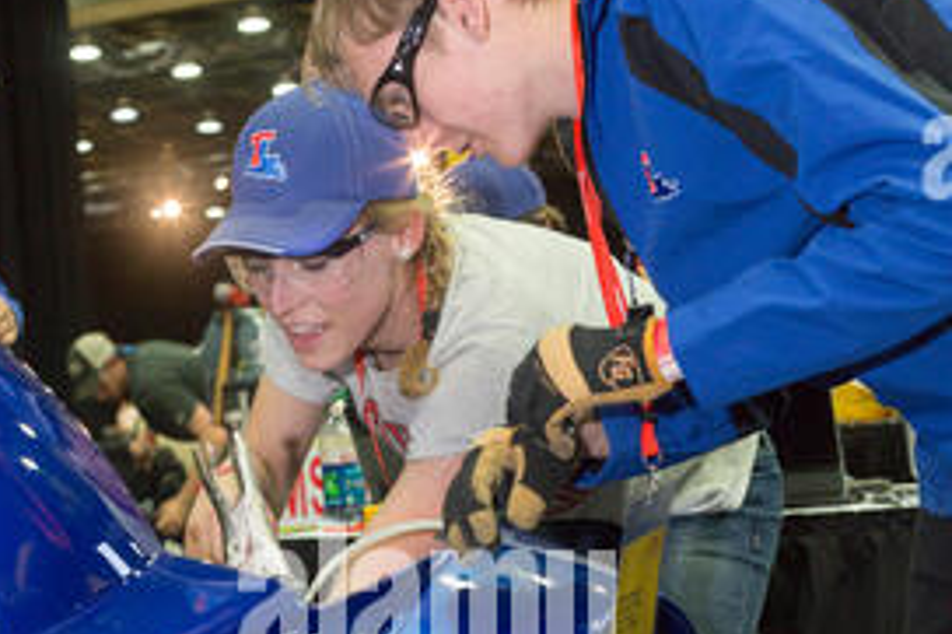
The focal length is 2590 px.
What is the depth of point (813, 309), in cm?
188.3
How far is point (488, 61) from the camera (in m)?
2.018
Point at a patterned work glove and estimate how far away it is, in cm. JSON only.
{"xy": [551, 425], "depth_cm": 198.5}
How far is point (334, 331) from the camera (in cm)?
242.0
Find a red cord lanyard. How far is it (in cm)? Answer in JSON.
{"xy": [596, 218], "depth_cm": 215.3}
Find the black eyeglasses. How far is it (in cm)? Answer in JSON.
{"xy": [313, 264], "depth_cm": 237.7}
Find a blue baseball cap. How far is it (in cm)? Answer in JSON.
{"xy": [309, 173], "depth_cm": 232.5}
